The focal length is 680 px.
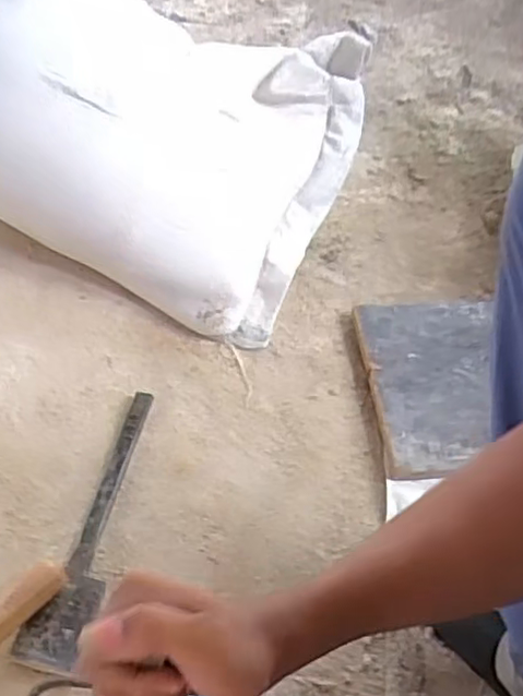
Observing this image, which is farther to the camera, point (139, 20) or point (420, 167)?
point (420, 167)

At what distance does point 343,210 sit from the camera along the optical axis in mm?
1036

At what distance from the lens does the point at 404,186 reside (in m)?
1.117

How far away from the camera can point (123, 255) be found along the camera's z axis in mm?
864

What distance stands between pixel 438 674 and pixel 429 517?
32.4 cm

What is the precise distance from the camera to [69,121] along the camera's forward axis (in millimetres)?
895

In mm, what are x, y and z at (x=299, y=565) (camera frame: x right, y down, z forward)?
(38, 219, 658)

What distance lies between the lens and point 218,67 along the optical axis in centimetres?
100.7

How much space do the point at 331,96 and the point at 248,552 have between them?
2.186ft

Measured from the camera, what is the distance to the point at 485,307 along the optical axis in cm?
91.4

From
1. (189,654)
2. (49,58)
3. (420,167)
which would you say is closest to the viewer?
(189,654)

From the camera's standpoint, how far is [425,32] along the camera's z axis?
1.496m

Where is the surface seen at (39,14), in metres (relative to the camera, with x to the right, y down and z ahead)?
(-0.282, -0.407, 0.922)

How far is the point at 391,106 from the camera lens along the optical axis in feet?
4.135

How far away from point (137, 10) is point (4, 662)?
2.744ft

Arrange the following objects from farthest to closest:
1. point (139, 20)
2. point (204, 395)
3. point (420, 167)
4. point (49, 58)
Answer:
point (420, 167) → point (139, 20) → point (49, 58) → point (204, 395)

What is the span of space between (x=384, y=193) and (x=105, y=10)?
1.490 ft

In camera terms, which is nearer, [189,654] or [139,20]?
[189,654]

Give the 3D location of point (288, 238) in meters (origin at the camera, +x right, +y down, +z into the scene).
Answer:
(0.032, -0.133, 0.929)

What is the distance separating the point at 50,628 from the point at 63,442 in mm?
216

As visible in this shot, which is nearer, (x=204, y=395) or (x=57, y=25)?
(x=204, y=395)

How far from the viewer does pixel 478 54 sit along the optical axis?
1.437m

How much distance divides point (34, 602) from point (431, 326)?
57.5 cm
